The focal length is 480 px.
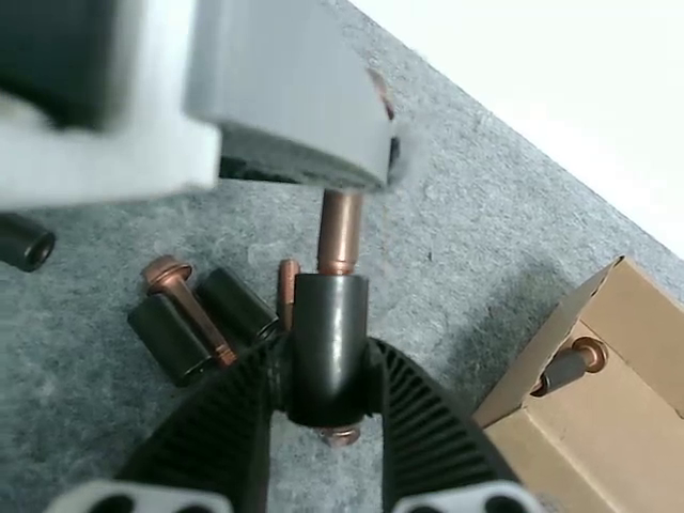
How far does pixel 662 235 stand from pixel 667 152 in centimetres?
7.3

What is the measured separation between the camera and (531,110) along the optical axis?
0.41m

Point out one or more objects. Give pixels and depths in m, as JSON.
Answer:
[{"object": "black cylindrical sleeve", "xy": [329, 327], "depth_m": 0.115}]

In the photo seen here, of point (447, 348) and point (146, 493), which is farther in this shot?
point (447, 348)

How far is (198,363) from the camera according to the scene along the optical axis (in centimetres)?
17.3

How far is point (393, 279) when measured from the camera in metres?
0.26

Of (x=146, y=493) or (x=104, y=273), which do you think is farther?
(x=104, y=273)

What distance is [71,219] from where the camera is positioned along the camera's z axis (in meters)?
0.20

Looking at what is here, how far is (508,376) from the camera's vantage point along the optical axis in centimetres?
23.5

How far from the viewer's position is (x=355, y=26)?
0.42 meters

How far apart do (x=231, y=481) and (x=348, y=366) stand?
0.04 meters

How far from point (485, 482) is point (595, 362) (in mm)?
216

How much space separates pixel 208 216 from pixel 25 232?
0.08 m

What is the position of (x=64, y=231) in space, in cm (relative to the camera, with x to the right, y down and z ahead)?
(-11.9, -1.0, 19.9)

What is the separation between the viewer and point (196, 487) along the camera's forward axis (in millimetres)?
76

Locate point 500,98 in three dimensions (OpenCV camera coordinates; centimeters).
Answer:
(12.7, -13.8, 42.2)

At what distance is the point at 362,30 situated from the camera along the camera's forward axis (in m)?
0.42
